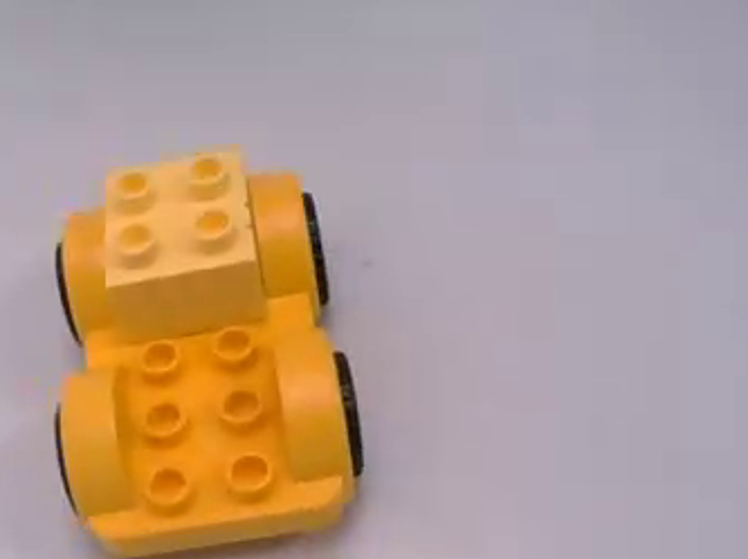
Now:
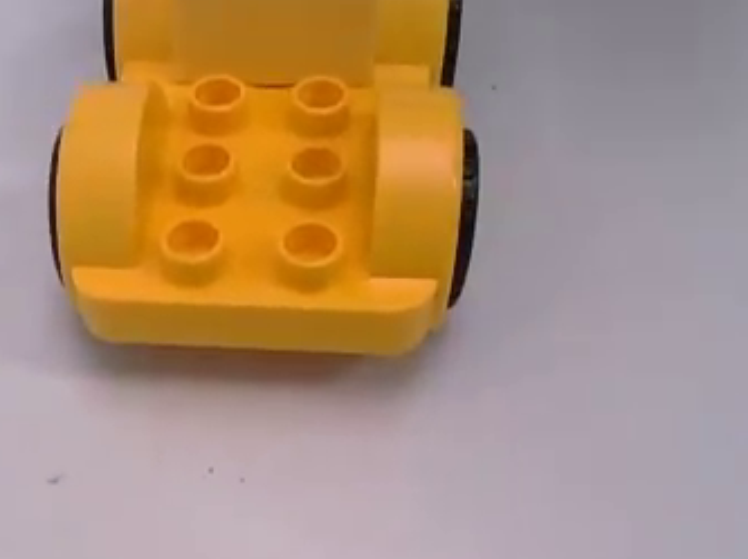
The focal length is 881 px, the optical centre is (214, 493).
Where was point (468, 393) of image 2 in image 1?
[388, 533]
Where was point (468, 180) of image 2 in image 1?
[346, 398]
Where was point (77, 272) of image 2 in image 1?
[92, 520]
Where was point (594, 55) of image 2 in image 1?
[433, 219]
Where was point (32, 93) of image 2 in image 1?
[8, 343]
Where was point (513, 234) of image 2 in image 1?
[398, 392]
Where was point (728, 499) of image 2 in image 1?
out of view
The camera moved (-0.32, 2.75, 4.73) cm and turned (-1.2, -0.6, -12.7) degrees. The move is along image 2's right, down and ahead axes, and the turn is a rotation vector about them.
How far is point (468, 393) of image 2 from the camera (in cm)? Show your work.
Same point in image 1: (388, 533)
Lens distortion: small
Without the rotation = (388, 533) rotated by (1.2, 0.6, 12.7) degrees = (386, 553)
Disparity in y = 553 - 393 = 160 px
Pixels from centre = 553 - 493 = 60 px
Depth = (focal length * move down - pixels from centre * move ahead) / disparity = (881 * 2.75 - 60 * 4.73) / 160 = (2422.75 - 283.8) / 160 = 2138.95 / 160 = 13.4 cm
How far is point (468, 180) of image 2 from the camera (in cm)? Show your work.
Same point in image 1: (346, 398)
Lens distortion: small
Without the rotation = (346, 398) rotated by (1.2, 0.6, 12.7) degrees = (375, 412)
Disparity in y = 412 - 180 = 232 px
Pixels from centre = 412 - 493 = -81 px
Depth = (focal length * move down - pixels from centre * move ahead) / disparity = (881 * 2.75 - (-81) * 4.73) / 232 = (2422.75 - (-383.13)) / 232 = 2805.88 / 232 = 12.1 cm
